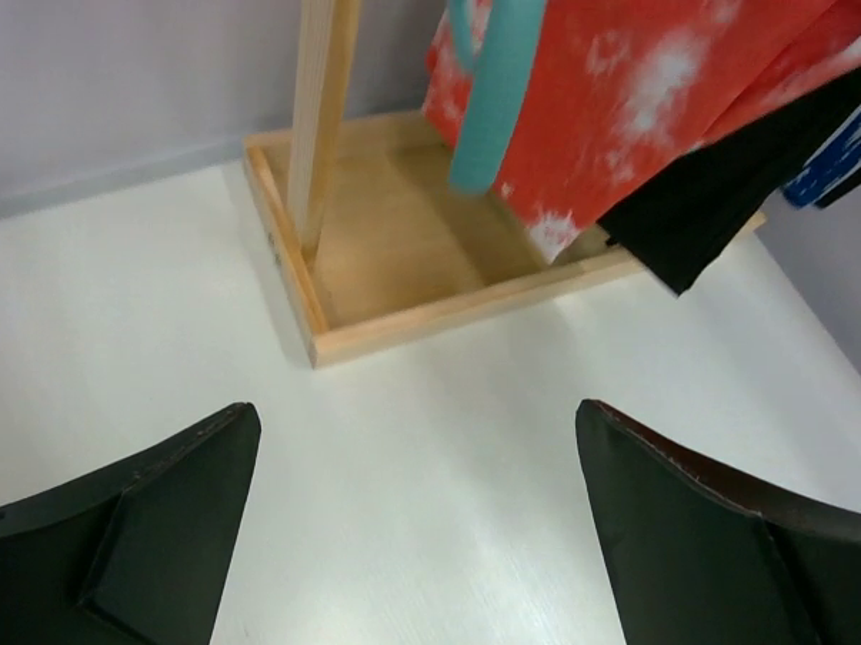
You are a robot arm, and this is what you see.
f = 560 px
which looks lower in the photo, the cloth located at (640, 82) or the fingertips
the fingertips
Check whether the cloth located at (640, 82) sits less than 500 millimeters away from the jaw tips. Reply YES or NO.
YES
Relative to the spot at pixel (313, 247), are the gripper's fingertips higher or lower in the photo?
lower
